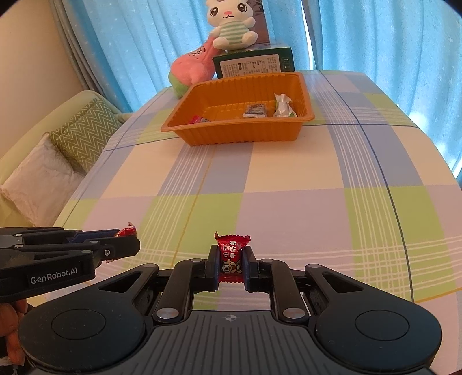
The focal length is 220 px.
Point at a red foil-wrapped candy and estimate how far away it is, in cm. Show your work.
Pixel: (231, 256)
Opposite edges: (228, 282), (232, 234)
Size in pixels = √((232 − 228)² + (282 − 234)²) = 48 px
Actual size ≈ 3.2 cm
Depth = focal length × actual size / size in pixels = 220 × 3.2 / 48 = 14.7 cm
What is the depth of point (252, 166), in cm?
34.5
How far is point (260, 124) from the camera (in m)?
0.34
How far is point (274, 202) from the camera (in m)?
0.29
